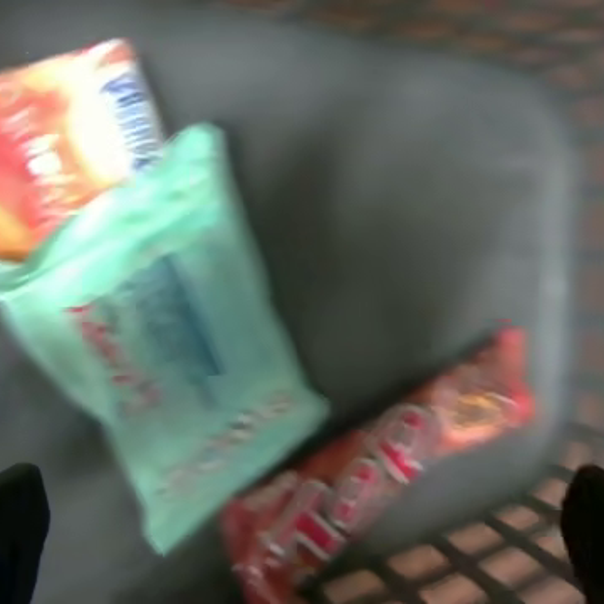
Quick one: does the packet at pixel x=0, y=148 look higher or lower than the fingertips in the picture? higher
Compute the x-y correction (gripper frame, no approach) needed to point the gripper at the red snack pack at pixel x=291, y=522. 3 millimetres left / 102 millimetres down
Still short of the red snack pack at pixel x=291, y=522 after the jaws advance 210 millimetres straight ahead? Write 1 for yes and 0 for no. 0
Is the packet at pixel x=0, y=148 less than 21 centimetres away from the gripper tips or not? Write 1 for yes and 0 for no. 1
